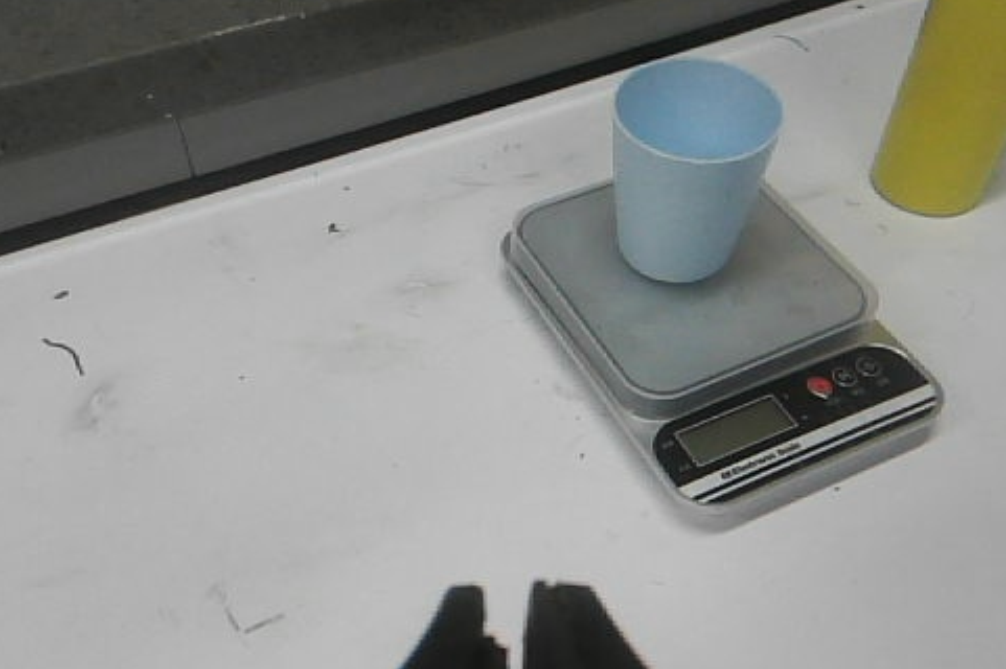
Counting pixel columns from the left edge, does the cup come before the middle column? no
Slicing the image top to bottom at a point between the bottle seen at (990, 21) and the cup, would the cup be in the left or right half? left
